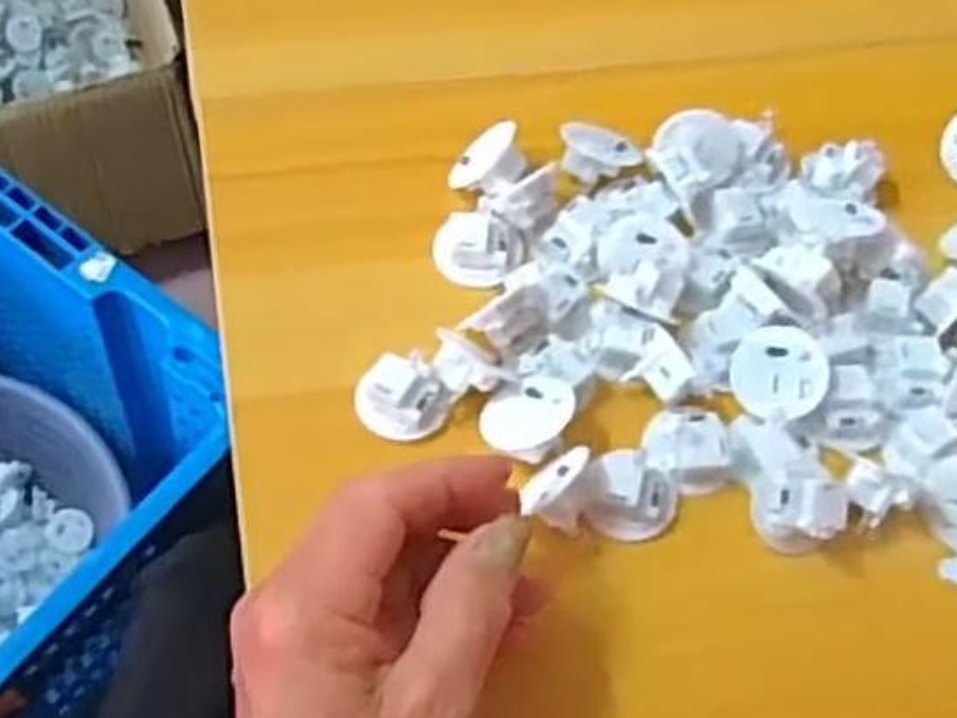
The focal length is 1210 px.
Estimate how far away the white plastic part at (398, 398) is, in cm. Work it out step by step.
Edge pixels: (353, 400), (454, 400)
Real size ≈ 3.5 cm
Size in pixels = 454 − 353 = 101 px
Depth = focal length × real size ÷ size in pixels = 1210 × 3.5 ÷ 101 = 41.9 cm
